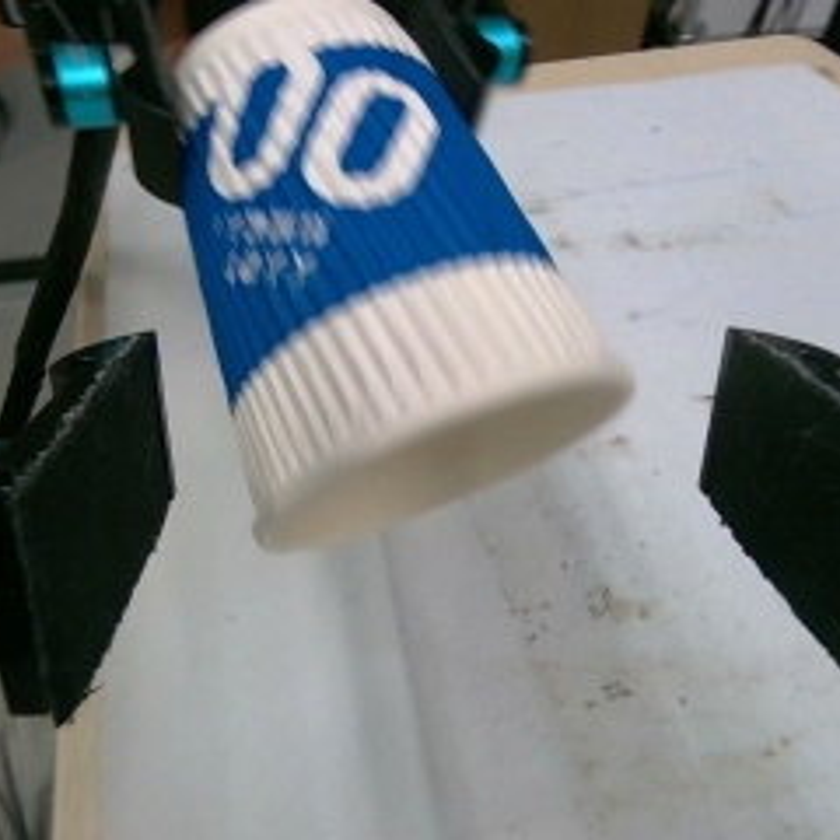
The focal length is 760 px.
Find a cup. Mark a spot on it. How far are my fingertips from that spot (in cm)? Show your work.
Where the fingertips would meet: pixel (438, 463), depth ≈ 11.2 cm
Cup: pixel (421, 369), depth ≈ 10.8 cm
Forward = object depth − fingertip depth = 10.8 − 11.2 = -0.4 cm
Right of the fingertips ≈ -0.3 cm
Down from the fingertips ≈ -1.4 cm
Total distance = √(forward² + right² + down²) = √((-0.4)² + (-0.3)² + (-1.4)²) = 1.5 cm
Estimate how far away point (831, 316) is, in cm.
36.6
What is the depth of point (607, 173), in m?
0.462
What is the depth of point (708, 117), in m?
0.510
